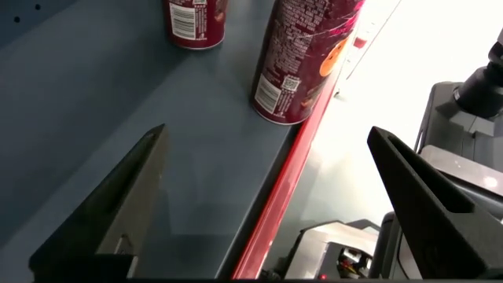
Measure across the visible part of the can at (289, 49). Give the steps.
Real span: about 5.9 cm
Edge pixels: (264, 40), (333, 66)
Span in the image = sqrt((333 - 264)^2 + (66 - 40)^2) = 74 px
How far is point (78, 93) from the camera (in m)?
0.241
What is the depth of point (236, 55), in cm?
29.1
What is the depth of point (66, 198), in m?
0.193
